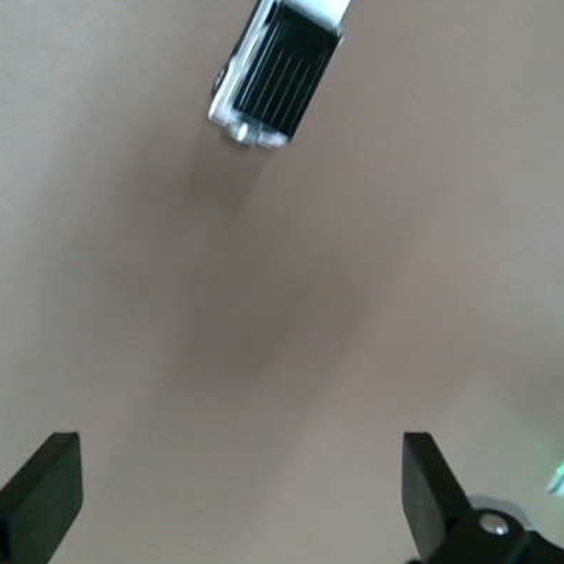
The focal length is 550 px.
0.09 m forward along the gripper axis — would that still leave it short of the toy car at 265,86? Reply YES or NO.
YES
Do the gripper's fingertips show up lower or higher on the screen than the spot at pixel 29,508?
higher
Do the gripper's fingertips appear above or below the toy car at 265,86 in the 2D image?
below
